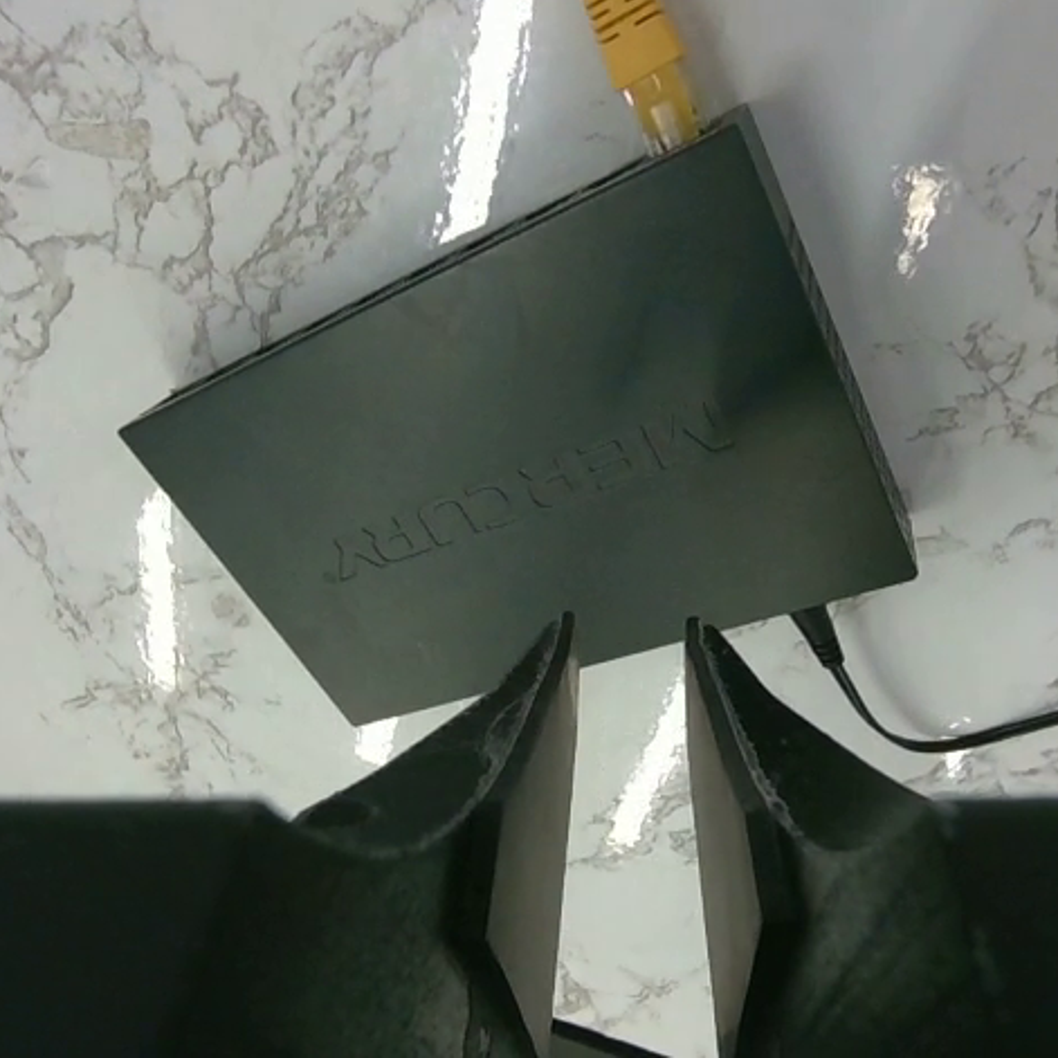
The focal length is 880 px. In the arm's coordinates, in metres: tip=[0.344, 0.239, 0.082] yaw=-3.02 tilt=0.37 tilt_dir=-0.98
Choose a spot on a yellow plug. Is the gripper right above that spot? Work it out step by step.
Yellow plug: pixel (634, 34)
Going straight down, the gripper lands at: (666, 506)
Error right in the image ≈ -0.008 m
Error up in the image ≈ 0.089 m
Image right, in the arm's axes = (cos(yaw), sin(yaw)) = (cos(-3.02), sin(-3.02)) = (-0.993, -0.121)
Image up, in the arm's axes = (-sin(yaw), cos(yaw)) = (0.121, -0.993)
Move = error right × image right + error up × image up = -0.008 × (-0.993, -0.121) + 0.089 × (0.121, -0.993) = (0.019, -0.087) m
Target = tip + move = (0.344, 0.239) + (0.019, -0.087) = (0.363, 0.152) m
Length of the move = √(0.019² + (-0.087)²) = 0.089 m
Lined up (within 0.02 m)? 0.089 ≥ 0.02, so no
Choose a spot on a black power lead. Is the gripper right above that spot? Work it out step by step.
Black power lead: pixel (814, 625)
Going straight down, the gripper lands at: (666, 506)
Error right in the image ≈ 0.035 m
Error up in the image ≈ -0.036 m
Image right, in the arm's axes = (cos(yaw), sin(yaw)) = (cos(-3.02), sin(-3.02)) = (-0.993, -0.121)
Image up, in the arm's axes = (-sin(yaw), cos(yaw)) = (0.121, -0.993)
Move = error right × image right + error up × image up = 0.035 × (-0.993, -0.121) + (-0.036) × (0.121, -0.993) = (-0.039, 0.032) m
Target = tip + move = (0.344, 0.239) + (-0.039, 0.032) = (0.305, 0.271) m
Length of the move = √((-0.039)² + 0.032²) = 0.050 m
Lined up (within 0.02 m)? 0.050 ≥ 0.02, so no
